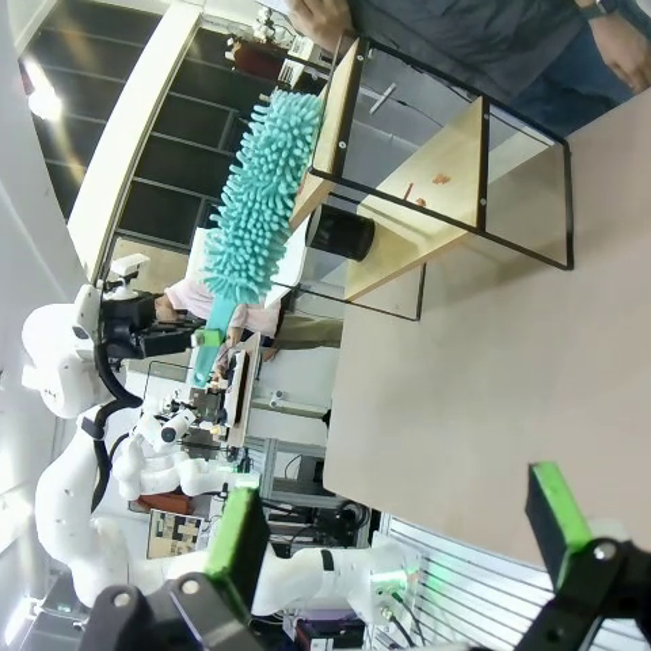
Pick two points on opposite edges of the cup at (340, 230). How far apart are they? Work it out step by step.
Real size ~ 7.7 cm
Endpoints: (334, 253), (346, 211)
Size in the image = sqrt((346 - 334)**2 + (253 - 211)**2) = 44 px
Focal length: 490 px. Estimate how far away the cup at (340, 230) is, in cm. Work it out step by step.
Depth = focal length * real size / size in the image = 490 * 7.7 / 44 = 85.8 cm
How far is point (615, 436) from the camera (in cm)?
48.5
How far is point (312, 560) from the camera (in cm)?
96.1
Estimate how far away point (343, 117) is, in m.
0.47
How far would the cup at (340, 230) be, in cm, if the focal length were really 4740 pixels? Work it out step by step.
Depth = focal length * real size / size in the image = 4740 * 7.7 / 44 = 829.5 cm
